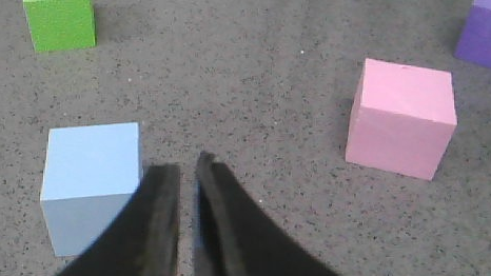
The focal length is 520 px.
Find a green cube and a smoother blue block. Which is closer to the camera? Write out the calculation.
Green cube: at (58, 1), depth: about 49.2 cm
Smoother blue block: at (93, 169), depth: about 32.4 cm
Compare the depths: 32.4 < 49.2
Answer: smoother blue block
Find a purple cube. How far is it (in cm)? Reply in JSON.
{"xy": [489, 43], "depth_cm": 47.9}
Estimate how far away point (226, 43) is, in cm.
53.3
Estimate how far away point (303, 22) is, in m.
0.562
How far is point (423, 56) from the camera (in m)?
0.508
